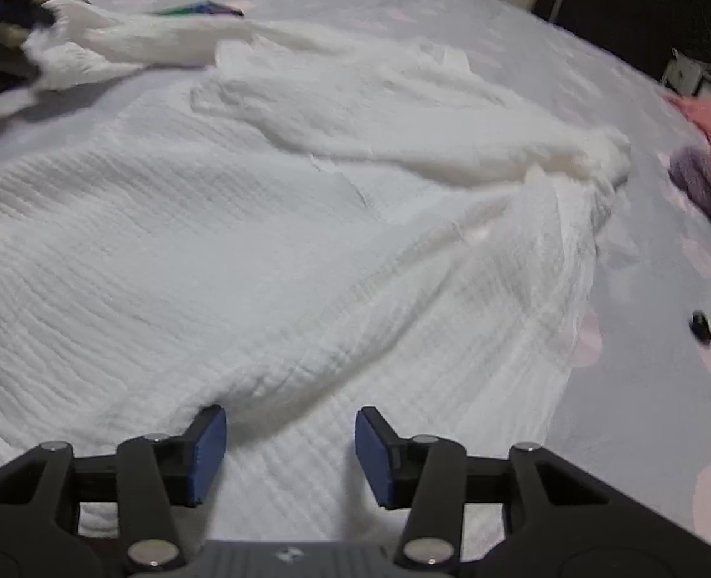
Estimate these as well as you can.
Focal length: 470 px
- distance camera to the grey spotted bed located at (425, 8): 707 millimetres
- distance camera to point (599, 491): 71 millimetres
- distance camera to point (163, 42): 352 millimetres
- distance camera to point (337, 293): 200 millimetres
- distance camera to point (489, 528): 130 millimetres
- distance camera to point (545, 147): 340 millimetres
